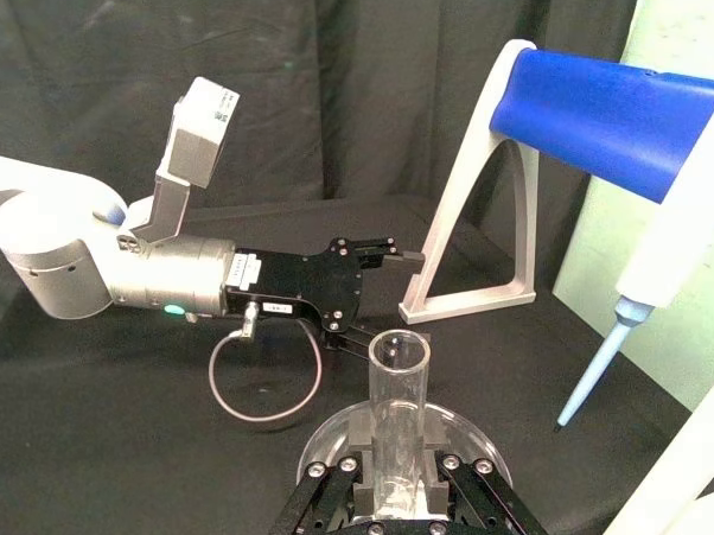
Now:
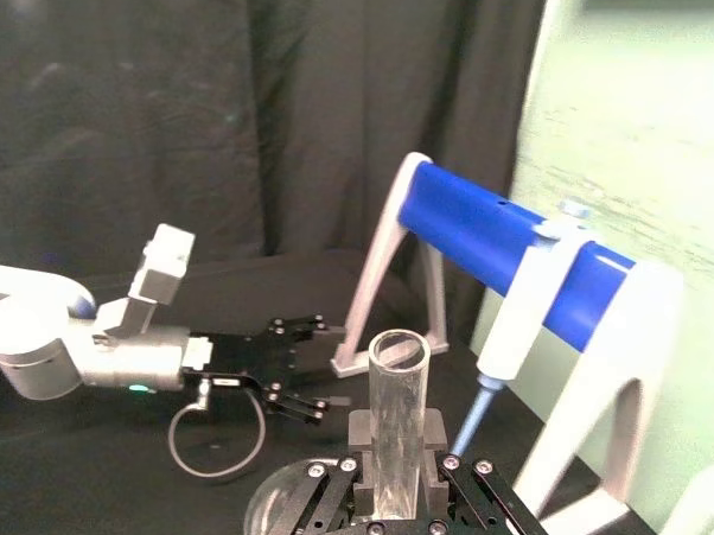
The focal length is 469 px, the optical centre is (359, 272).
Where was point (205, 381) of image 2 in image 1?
[252, 304]
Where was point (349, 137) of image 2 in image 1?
[421, 61]
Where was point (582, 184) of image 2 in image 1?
hidden
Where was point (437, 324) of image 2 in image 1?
[524, 268]
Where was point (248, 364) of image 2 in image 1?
[304, 287]
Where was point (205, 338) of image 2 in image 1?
[254, 255]
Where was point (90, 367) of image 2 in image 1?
[119, 280]
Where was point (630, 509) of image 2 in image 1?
out of view
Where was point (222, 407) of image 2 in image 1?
[272, 348]
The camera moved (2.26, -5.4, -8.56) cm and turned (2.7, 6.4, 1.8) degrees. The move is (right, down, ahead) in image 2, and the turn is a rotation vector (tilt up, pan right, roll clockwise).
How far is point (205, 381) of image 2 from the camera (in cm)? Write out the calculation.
Match in image 1: (252, 304)
Lens distortion: small
Corrected for the turn = (252, 304) rotated by (-2.7, -6.4, -1.8) degrees = (196, 332)
Disparity in y = 332 − 381 = -49 px
Pixels from centre = 332 − 272 = 60 px
Depth = (focal length × move down − pixels from centre × move ahead) ÷ disparity = (469 × (-5.4) − 60 × (-8.56)) ÷ (-49) = (-2532.6 − (-513.6)) ÷ (-49) = -2019 ÷ (-49) = 41.2 cm
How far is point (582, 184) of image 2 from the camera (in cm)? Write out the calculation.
Match in image 1: hidden, so can't triangulate
Depth by eye ≈ 78.9 cm
